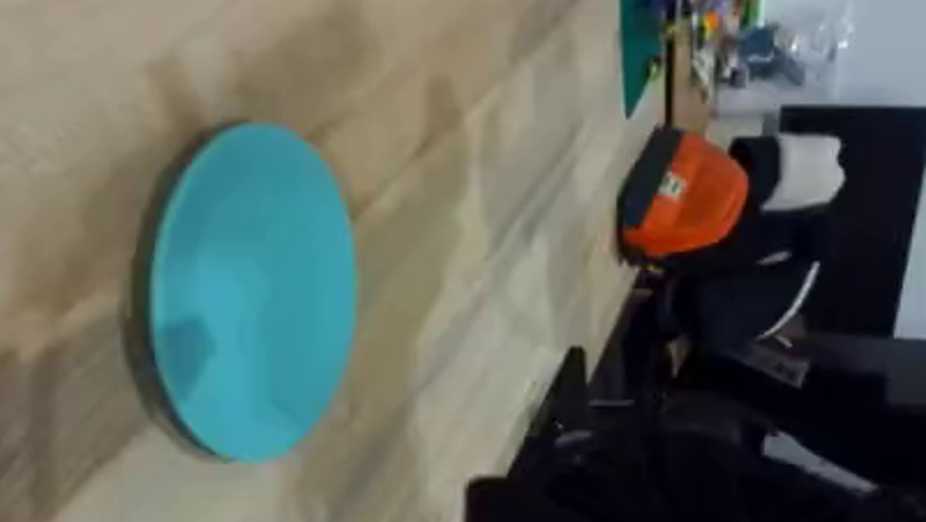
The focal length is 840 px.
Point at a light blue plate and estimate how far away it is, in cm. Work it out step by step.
Position in the image: (252, 280)
Endpoints: (244, 458), (259, 126)
Span in the image = sqrt((259 - 244)^2 + (458 - 126)^2) = 332 px
Physical span ≈ 11.1 cm
Distance = focal length * physical span / span in the image = 840 * 11.1 / 332 = 28.1 cm
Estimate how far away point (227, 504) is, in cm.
29.4
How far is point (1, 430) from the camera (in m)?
0.208
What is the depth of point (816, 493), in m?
0.163
